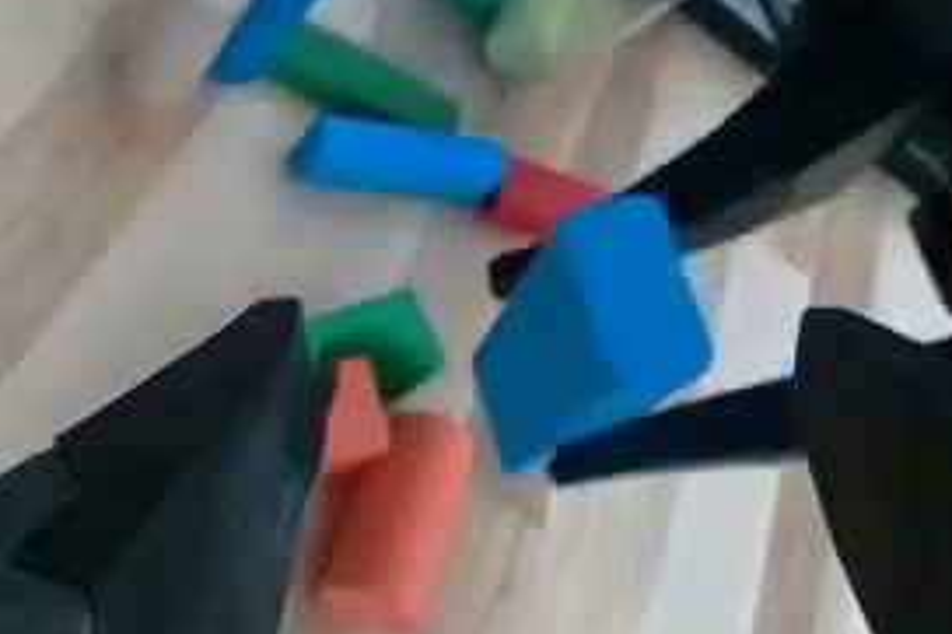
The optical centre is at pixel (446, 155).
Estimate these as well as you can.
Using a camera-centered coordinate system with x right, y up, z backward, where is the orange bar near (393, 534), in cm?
(-2.0, -10.8, -32.5)
